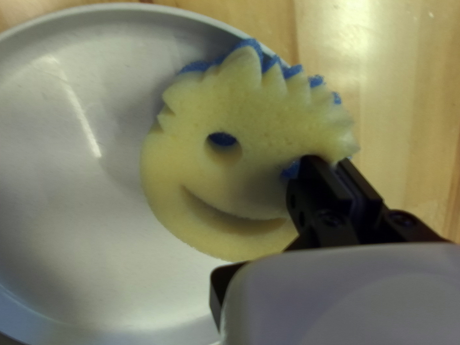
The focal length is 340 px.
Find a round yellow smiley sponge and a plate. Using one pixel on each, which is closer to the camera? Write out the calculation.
Round yellow smiley sponge: at (224, 191), depth ≈ 16.2 cm
Plate: at (26, 185), depth ≈ 20.3 cm
Compare the depths: 16.2 < 20.3
Closer: round yellow smiley sponge
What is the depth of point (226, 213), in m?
0.174
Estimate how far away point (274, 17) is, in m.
0.178
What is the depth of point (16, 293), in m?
0.239
